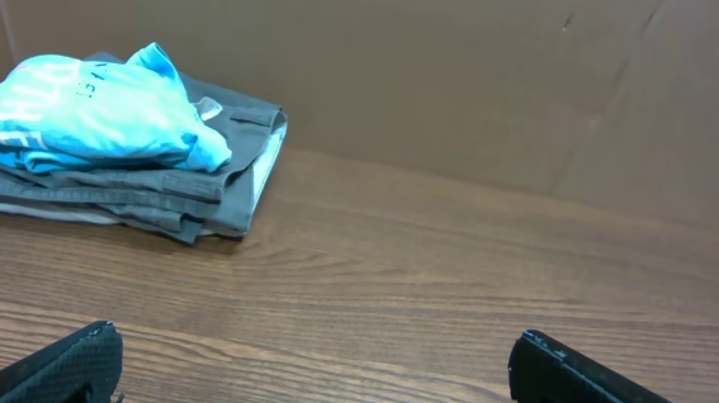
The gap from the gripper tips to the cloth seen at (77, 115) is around 32.0 cm.
